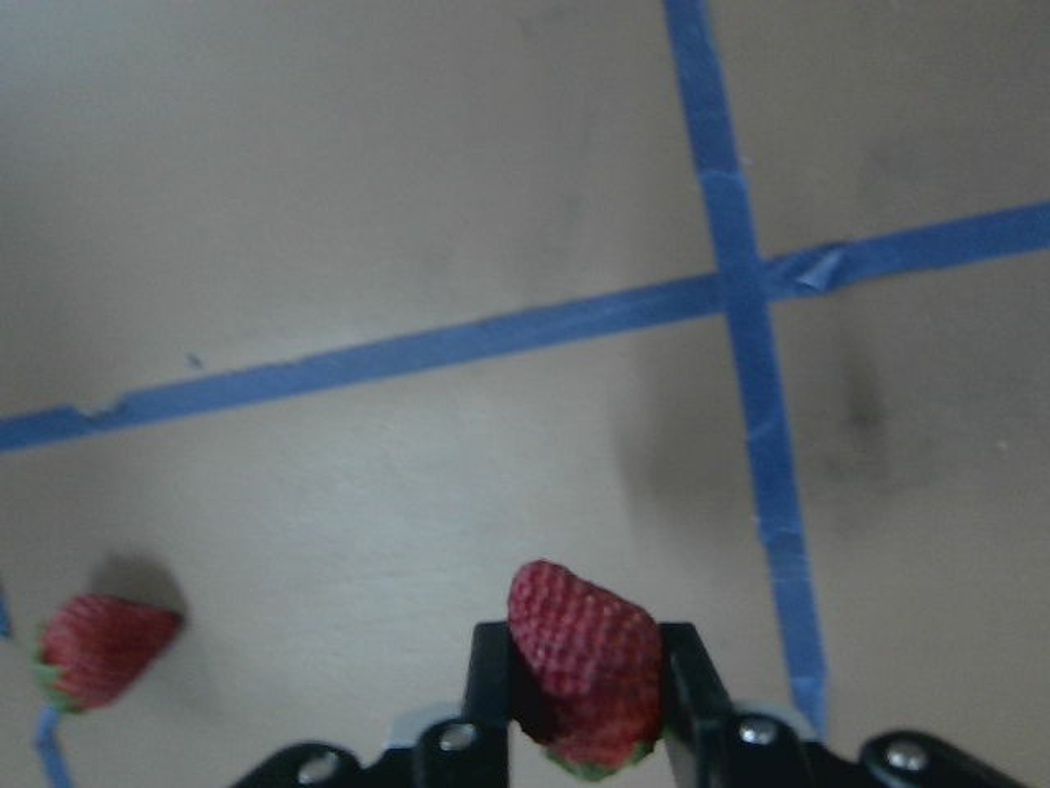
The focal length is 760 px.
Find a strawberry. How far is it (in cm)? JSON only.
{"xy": [588, 644], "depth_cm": 14.0}
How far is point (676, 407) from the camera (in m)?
0.19
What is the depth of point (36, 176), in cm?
21.0
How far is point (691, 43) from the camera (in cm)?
17.2
